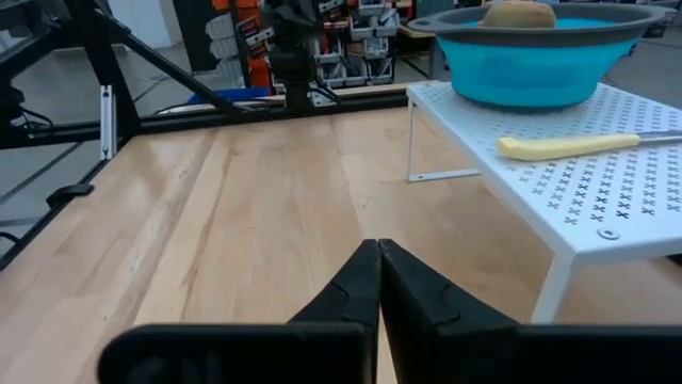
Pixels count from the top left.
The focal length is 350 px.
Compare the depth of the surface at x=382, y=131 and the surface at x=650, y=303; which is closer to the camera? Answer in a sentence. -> The surface at x=650, y=303 is closer to the camera.
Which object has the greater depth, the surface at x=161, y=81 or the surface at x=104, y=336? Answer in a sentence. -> The surface at x=161, y=81 is more distant.
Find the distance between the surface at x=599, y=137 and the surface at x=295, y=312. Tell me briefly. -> Straight line: 29.3 cm.
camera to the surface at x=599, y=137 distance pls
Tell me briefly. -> 25.9 cm from the camera.
